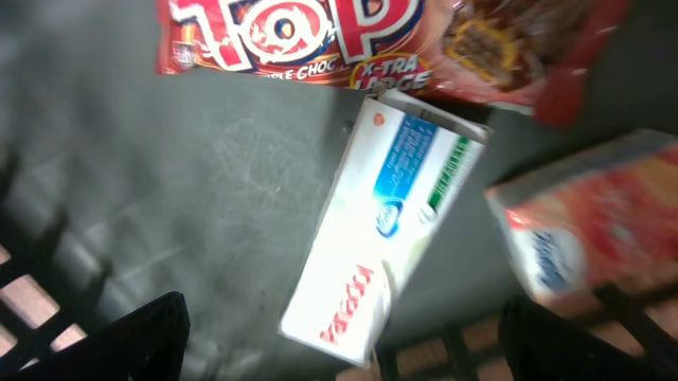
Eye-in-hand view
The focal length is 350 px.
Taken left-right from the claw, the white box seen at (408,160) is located 0.027 meters right.
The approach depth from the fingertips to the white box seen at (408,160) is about 0.057 meters.
